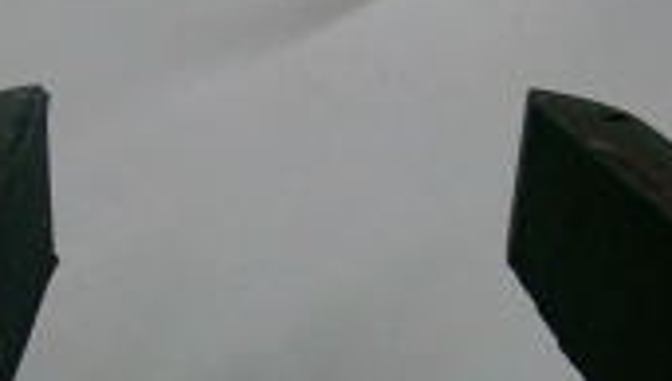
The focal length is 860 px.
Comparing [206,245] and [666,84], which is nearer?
[206,245]

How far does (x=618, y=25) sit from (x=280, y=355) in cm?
15.0

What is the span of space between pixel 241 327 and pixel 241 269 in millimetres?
15

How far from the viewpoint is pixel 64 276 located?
185 mm

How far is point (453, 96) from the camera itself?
0.773ft

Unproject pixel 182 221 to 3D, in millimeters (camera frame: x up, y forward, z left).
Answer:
(-7, 198, 36)

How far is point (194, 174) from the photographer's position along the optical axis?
20.8 cm

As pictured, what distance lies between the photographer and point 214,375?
176 mm

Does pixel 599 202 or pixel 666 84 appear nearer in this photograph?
pixel 599 202

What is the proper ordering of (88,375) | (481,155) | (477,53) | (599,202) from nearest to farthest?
(599,202)
(88,375)
(481,155)
(477,53)

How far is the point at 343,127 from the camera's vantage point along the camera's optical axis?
0.732 ft

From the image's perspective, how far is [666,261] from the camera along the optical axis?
8.1 centimetres

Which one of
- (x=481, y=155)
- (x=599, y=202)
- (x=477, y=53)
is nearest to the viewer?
(x=599, y=202)

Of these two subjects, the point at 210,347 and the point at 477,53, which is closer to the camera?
the point at 210,347

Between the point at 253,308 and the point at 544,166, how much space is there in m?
0.101

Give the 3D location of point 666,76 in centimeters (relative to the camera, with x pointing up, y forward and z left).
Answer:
(3.2, 25.0, -9.0)

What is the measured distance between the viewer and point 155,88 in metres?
0.224

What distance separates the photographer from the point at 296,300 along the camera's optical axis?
189 millimetres

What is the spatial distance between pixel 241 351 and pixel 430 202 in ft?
0.199

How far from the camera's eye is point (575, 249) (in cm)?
9.5

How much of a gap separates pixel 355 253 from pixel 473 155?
0.147 feet

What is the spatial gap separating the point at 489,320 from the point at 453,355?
0.012 metres

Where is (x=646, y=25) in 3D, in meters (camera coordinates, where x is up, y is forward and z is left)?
(0.049, 0.265, -0.090)
